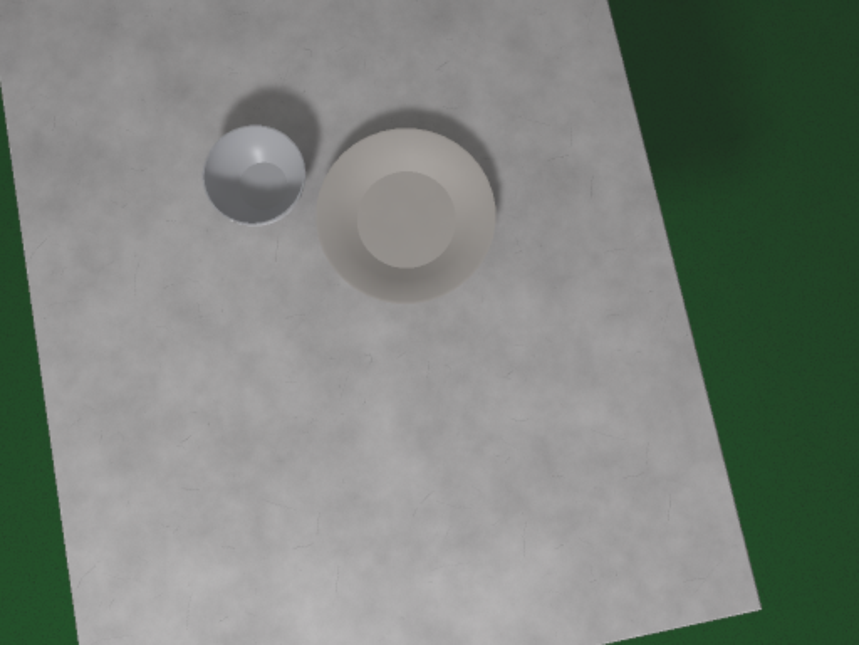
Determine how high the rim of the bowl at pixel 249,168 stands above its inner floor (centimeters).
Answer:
3
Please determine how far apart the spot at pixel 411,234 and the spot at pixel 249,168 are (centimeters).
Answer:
18
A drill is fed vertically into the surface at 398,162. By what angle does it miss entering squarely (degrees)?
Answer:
25
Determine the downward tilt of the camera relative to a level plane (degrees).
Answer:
84
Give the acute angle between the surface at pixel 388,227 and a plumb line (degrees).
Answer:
90
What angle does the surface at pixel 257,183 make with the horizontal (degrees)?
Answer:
0
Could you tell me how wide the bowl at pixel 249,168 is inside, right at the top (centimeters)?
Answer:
9
